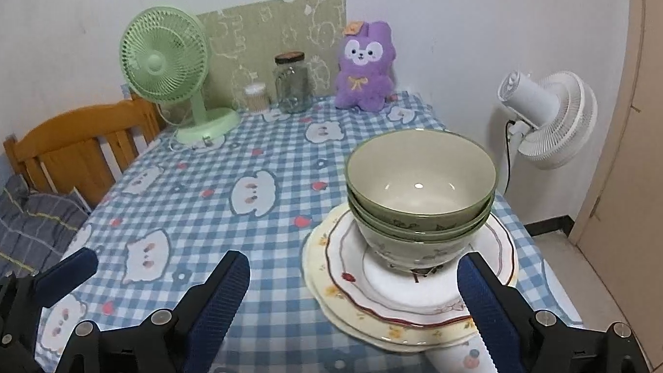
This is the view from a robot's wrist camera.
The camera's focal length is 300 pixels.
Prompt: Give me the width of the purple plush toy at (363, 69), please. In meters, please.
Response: Around 0.121 m across.

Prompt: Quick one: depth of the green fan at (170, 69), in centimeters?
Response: Close to 48.4 cm.

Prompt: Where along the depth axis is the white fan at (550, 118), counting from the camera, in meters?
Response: The camera is 0.646 m from the white fan at (550, 118).

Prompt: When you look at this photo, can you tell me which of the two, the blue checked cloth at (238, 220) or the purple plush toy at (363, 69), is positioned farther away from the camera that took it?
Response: The purple plush toy, it's more distant.

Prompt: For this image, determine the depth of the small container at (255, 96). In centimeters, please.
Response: Roughly 68.6 cm.

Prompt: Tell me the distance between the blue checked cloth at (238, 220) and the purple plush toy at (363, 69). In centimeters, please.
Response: It comes to 43.4 cm.

